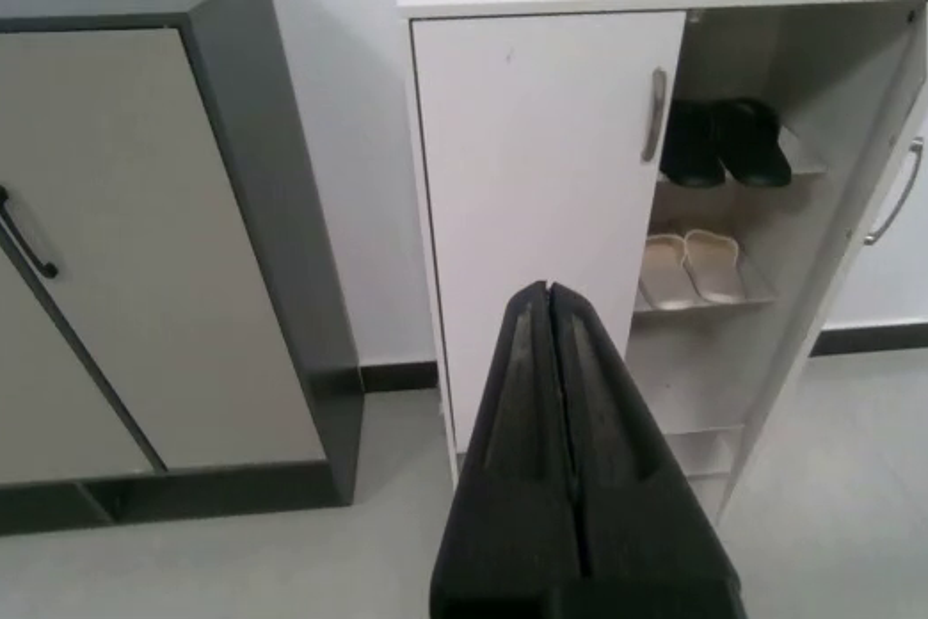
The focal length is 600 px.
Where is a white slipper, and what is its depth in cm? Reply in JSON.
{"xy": [710, 248], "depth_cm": 87.0}
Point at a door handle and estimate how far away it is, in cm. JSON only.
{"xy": [658, 72], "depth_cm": 53.3}
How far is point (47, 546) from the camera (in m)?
0.940
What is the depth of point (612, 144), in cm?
57.9
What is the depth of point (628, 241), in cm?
65.7
